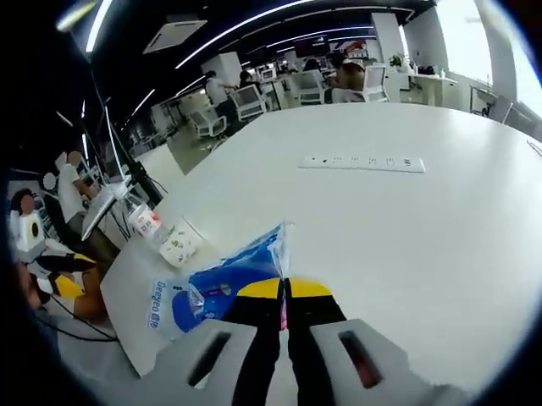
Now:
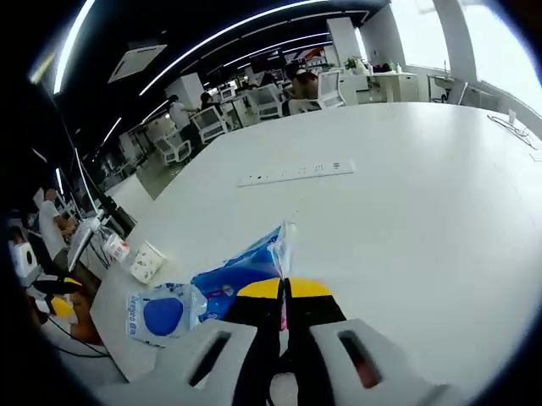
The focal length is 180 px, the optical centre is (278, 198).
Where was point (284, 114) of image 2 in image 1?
[326, 102]
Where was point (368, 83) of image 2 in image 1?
[410, 83]
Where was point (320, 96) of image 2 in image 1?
[365, 89]
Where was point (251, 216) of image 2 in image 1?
[321, 203]
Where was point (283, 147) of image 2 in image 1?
[344, 133]
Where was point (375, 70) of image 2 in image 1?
[419, 71]
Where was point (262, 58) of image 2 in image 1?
[304, 44]
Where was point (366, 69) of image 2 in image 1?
[411, 69]
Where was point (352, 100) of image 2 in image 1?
[395, 97]
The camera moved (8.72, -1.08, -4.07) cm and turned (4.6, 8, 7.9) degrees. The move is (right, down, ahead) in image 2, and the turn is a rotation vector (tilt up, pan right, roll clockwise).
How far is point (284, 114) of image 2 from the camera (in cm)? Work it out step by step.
Same point in image 1: (326, 102)
Lens distortion: too large to triangulate
Depth by eye: about 242.0 cm
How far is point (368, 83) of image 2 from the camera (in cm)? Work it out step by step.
Same point in image 1: (410, 83)
Lens distortion: too large to triangulate
Depth by eye: about 385.1 cm
